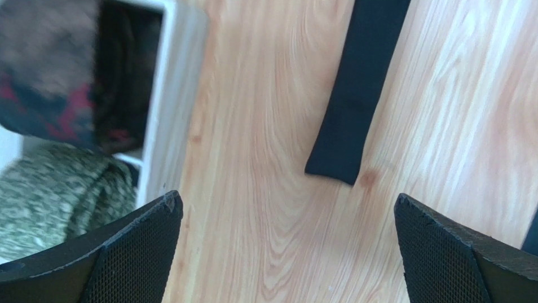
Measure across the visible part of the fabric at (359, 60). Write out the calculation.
True span ≈ 3.4 cm
Endpoints: (342, 55), (387, 69)
Span in pixels = √((387 - 342)² + (69 - 55)²) = 47 px
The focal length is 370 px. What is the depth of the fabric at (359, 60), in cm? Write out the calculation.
Depth = focal length × true span / span in pixels = 370 × 3.4 / 47 = 26.8 cm
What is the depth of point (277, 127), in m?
0.285
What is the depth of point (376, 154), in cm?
27.1
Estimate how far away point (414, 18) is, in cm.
25.1
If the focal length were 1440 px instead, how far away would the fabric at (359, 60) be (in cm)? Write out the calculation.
Depth = focal length × true span / span in pixels = 1440 × 3.4 / 47 = 104.2 cm
